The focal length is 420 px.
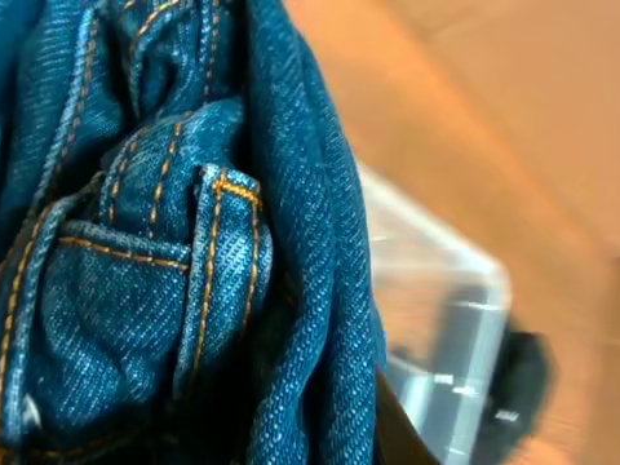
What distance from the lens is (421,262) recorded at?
0.354 meters

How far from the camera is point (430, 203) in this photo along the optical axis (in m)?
0.519

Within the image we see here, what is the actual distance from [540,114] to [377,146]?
0.247 meters

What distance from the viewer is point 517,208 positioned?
2.127 ft

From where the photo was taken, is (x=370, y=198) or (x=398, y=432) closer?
(x=398, y=432)

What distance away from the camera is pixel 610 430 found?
2.564 ft

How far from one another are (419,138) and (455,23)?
127 mm

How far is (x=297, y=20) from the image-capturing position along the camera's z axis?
39.6 centimetres

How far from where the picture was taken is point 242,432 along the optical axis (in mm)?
65

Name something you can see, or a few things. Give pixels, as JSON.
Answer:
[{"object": "denim", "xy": [149, 233]}]

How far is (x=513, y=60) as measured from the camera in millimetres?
469

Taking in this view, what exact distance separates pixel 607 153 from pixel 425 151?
286 mm

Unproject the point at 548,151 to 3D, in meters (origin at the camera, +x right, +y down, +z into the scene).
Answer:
(0.350, -0.119, 0.615)

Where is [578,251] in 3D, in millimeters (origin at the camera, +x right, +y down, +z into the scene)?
(504, 35, 787)

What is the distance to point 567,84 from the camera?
48.6 cm

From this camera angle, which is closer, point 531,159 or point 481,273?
point 481,273

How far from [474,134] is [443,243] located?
0.329 meters

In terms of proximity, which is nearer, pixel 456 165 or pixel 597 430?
pixel 456 165
